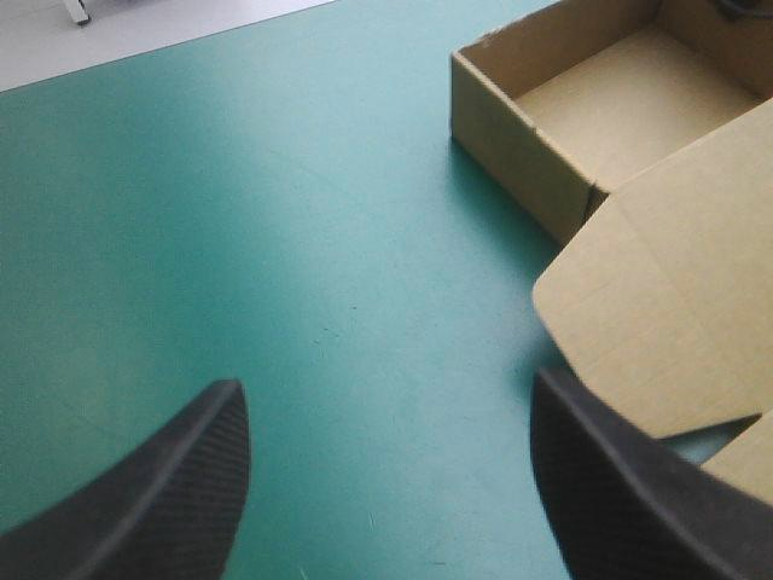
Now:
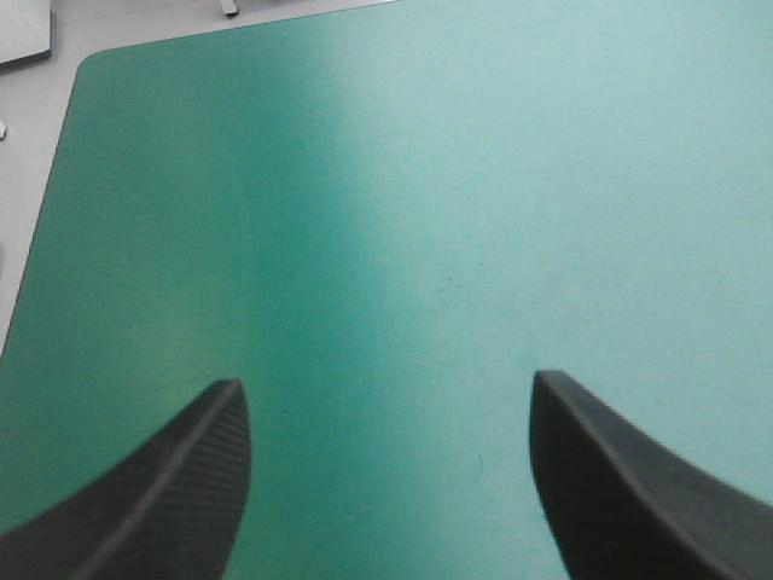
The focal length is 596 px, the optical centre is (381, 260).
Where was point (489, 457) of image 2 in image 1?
[387, 508]
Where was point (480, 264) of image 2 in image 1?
[357, 309]
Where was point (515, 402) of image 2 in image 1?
[404, 448]
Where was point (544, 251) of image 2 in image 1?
[415, 287]
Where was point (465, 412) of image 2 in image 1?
[359, 467]
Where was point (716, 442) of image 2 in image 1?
hidden
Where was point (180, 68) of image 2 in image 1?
[17, 133]
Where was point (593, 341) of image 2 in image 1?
[469, 371]
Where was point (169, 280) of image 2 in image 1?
[38, 380]
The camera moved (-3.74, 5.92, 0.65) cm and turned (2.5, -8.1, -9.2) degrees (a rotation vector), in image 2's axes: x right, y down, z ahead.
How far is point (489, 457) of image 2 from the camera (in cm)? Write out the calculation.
In image 1: (387, 508)
Lens distortion: small
With the camera's turn undone = (387, 508) rotated by (-2.5, 8.1, 9.2) degrees = (429, 545)
Parallax in y = 545 - 457 = 88 px
Pixels from centre = 545 - 260 = 285 px
Depth = (focal length * move down - pixels from centre * move ahead) / parallax = (596 * 5.92 - 285 * 0.65) / 88 = (3528.32 - 185.25) / 88 = 3343.07 / 88 = 38.0 cm
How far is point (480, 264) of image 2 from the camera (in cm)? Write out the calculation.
In image 1: (357, 309)
Lens distortion: small
With the camera's turn undone = (357, 309) rotated by (-2.5, 8.1, 9.2) degrees = (431, 338)
Parallax in y = 338 - 264 = 74 px
Pixels from centre = 338 - 260 = 78 px
Depth = (focal length * move down - pixels from centre * move ahead) / parallax = (596 * 5.92 - 78 * 0.65) / 74 = (3528.32 - 50.7) / 74 = 3477.62 / 74 = 47.0 cm
